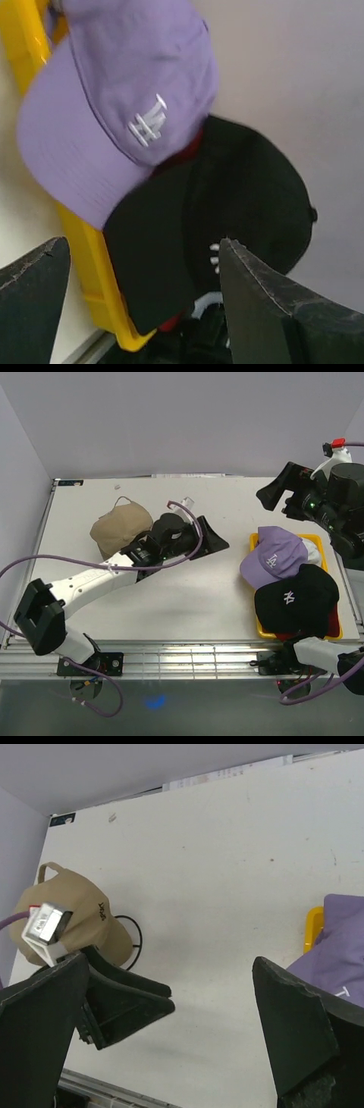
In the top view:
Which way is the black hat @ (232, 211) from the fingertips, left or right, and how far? Right 7.6 centimeters.
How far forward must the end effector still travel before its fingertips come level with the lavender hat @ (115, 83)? 19.5 centimeters.
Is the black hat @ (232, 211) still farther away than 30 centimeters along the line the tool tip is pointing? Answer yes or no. No.
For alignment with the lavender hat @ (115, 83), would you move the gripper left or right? Left.
